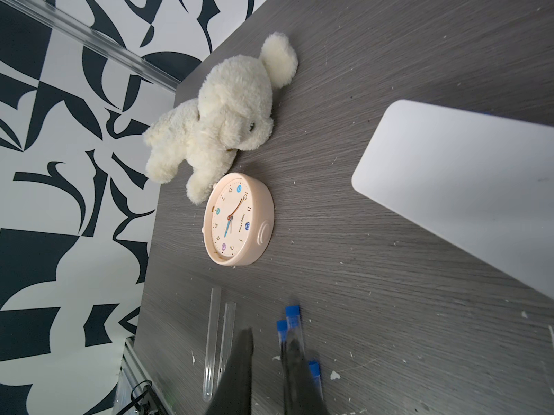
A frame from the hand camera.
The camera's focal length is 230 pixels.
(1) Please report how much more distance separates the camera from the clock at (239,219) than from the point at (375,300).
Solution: The clock at (239,219) sits 0.11 meters further back.
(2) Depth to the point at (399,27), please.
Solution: About 0.23 meters.
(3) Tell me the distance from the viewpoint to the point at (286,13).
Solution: Roughly 0.37 meters from the viewpoint.
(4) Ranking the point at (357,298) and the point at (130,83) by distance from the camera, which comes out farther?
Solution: The point at (130,83), it's more distant.
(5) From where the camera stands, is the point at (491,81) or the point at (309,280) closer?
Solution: The point at (491,81) is closer.
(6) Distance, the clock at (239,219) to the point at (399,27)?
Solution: It comes to 0.26 meters.
